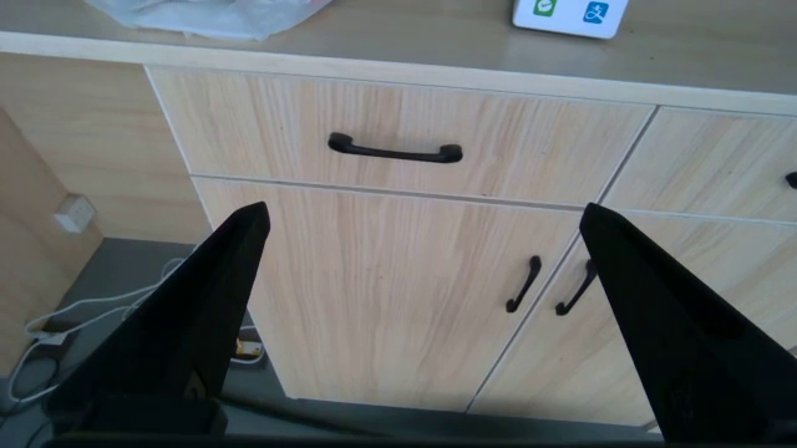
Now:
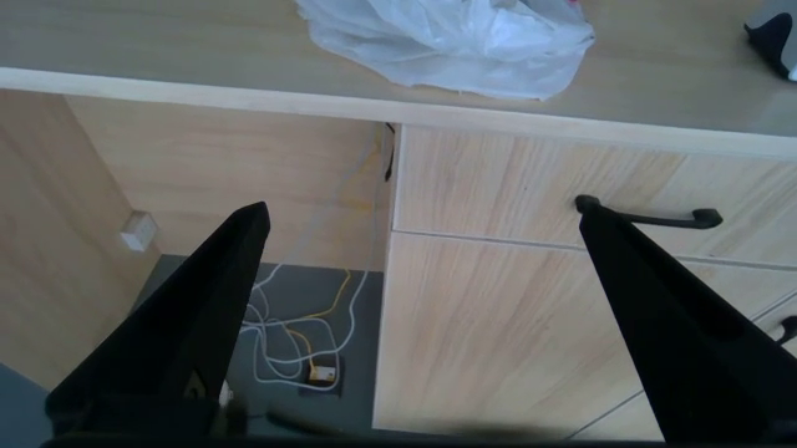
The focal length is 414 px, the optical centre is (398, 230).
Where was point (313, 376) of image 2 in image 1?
[239, 350]
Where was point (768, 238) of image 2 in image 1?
[521, 174]
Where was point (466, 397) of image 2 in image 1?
[353, 359]
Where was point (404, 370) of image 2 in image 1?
[280, 328]
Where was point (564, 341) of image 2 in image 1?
[407, 293]
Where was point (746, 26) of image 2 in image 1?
out of view
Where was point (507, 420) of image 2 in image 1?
[405, 384]
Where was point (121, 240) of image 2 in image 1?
[55, 222]
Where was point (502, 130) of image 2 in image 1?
[228, 67]
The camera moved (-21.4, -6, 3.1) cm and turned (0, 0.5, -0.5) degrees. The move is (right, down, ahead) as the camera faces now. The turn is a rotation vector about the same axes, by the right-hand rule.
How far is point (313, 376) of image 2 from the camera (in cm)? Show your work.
In image 1: (239, 350)
Lens distortion: small
Corrected for the turn = (239, 350) rotated by (0, -0.5, 0.5) degrees = (234, 349)
Disparity in x = 234 - 313 = -79 px
Pixels from centre = 234 - 398 = -164 px
Depth = (focal length × move right - pixels from centre × move ahead) / disparity = (414 × (-21.4) - (-164) × 3.1) / (-79) = (-8859.6 - (-508.4)) / (-79) = -8351.2 / (-79) = 105.7 cm
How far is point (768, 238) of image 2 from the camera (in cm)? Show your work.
In image 1: (521, 174)
Lens distortion: small
Corrected for the turn = (521, 174) rotated by (0, -0.5, 0.5) degrees = (518, 175)
Disparity in x = 518 - 768 = -250 px
Pixels from centre = 518 - 398 = 120 px
Depth = (focal length × move right - pixels from centre × move ahead) / disparity = (414 × (-21.4) - 120 × 3.1) / (-250) = (-8859.6 - 372) / (-250) = -9231.6 / (-250) = 36.9 cm
